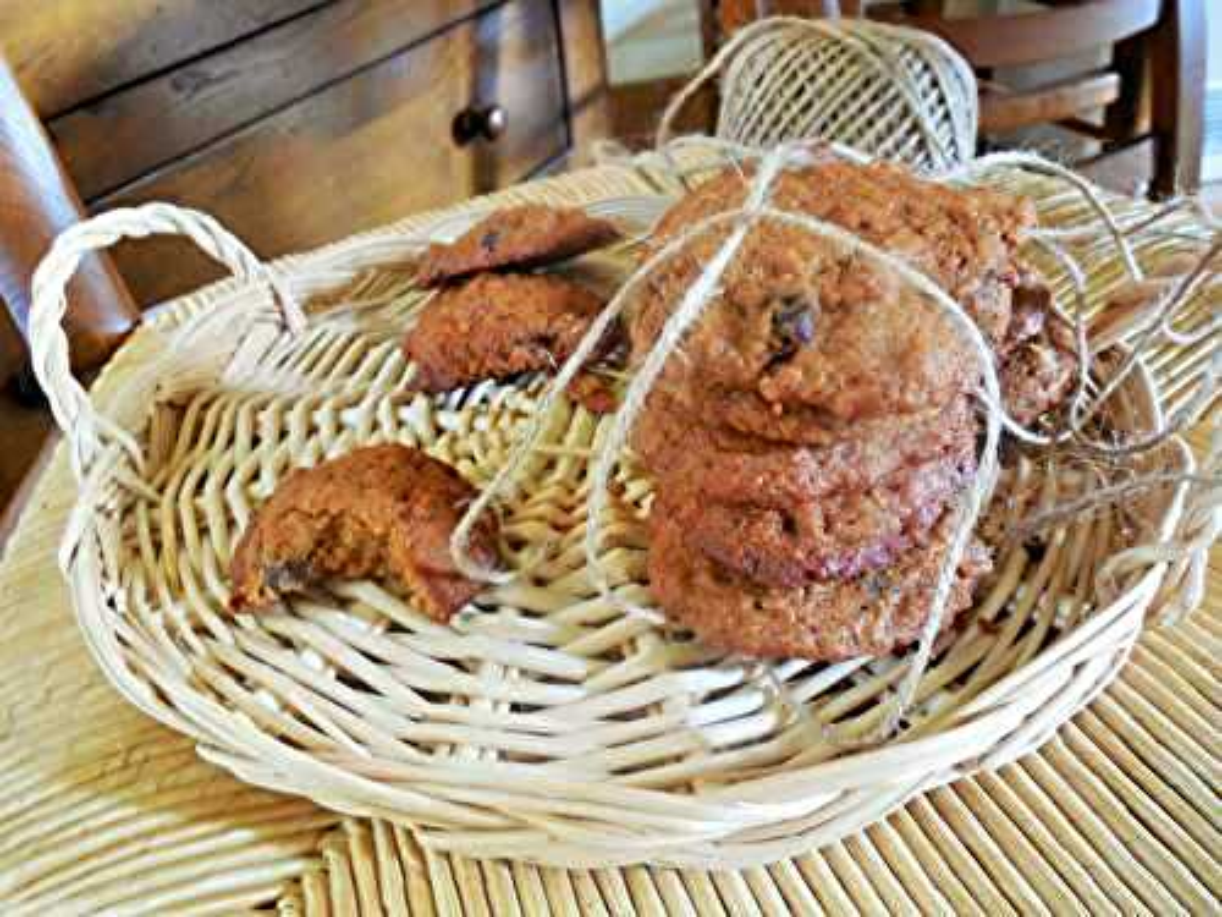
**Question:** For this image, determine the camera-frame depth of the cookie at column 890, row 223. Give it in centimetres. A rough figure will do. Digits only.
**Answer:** 33

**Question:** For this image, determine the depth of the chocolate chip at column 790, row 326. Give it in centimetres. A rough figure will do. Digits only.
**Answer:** 32

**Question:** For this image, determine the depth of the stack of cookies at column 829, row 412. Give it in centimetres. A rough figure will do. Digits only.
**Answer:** 32

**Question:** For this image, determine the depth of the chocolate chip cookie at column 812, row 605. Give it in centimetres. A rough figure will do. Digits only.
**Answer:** 34

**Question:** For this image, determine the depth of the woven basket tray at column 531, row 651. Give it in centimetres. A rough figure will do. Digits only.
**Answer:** 36

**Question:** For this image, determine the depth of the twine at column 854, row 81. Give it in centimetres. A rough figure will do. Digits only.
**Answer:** 56

